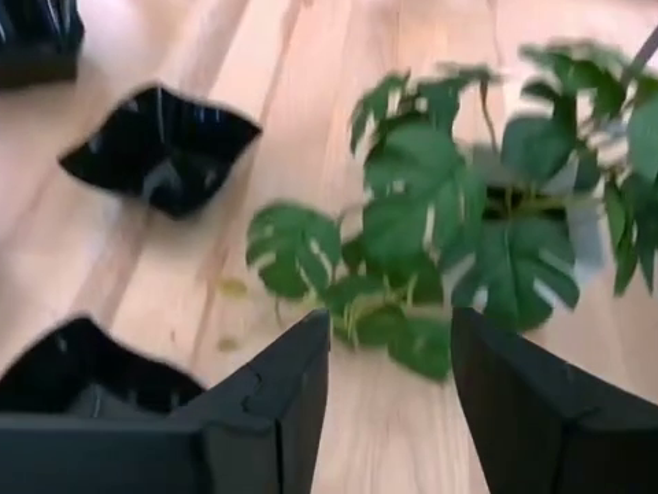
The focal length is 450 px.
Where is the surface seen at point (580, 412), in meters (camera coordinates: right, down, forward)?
(0.034, 0.022, 0.058)

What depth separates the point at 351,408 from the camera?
0.221m

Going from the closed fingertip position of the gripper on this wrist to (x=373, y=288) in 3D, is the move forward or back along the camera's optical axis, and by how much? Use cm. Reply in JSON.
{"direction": "forward", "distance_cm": 9.3}

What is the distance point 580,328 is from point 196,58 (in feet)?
1.117

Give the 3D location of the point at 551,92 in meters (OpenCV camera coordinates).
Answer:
(0.093, -0.064, 0.181)

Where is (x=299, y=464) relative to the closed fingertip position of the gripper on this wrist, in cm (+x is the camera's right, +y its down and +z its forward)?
(-1.9, 1.7, -3.6)

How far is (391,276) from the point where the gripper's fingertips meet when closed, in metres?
0.091

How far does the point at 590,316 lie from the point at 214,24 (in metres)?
0.371

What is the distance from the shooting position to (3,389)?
7.31 inches

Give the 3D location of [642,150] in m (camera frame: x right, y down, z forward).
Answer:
(0.106, -0.033, 0.146)

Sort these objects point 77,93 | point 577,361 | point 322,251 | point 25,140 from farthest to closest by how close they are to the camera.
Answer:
point 77,93
point 25,140
point 577,361
point 322,251

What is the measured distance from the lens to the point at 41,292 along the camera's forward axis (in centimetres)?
23.9

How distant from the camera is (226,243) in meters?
0.267

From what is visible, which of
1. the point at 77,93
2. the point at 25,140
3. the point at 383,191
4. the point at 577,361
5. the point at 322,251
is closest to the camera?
the point at 383,191

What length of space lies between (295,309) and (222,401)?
18.6 centimetres

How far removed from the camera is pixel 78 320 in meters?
0.198

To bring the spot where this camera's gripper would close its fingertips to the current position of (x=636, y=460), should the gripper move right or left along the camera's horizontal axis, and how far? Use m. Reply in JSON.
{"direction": "right", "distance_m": 0.019}

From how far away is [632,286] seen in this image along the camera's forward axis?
27.8 centimetres

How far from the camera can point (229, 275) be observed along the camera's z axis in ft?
0.840

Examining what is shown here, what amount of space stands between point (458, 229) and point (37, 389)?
0.634 ft

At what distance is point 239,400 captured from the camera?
62mm

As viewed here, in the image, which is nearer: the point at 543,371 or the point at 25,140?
the point at 543,371

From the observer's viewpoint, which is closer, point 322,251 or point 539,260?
point 539,260

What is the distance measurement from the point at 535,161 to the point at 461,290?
0.062 m

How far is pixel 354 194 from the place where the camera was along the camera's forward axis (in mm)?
299

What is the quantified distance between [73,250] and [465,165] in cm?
21.6

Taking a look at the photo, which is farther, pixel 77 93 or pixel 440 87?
pixel 77 93
